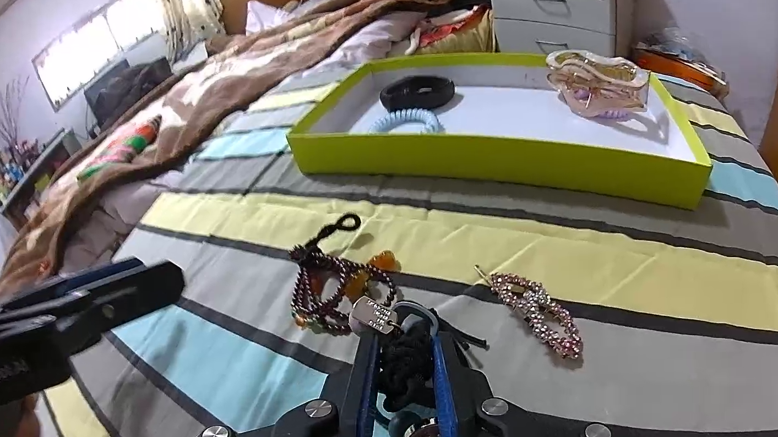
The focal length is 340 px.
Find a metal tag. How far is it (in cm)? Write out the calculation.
Location: (366, 312)
Edges: (354, 304), (396, 327)
Size in pixels = √((396 - 354)² + (327 - 304)²) = 48 px
Real size ≈ 1.8 cm
Distance from the camera = focal length × real size / size in pixels = 340 × 1.8 / 48 = 12.8 cm
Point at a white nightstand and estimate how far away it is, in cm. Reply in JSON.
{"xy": [547, 11], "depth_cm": 69.9}
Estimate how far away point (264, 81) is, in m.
0.64
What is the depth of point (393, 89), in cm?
27.3
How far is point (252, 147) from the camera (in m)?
0.31
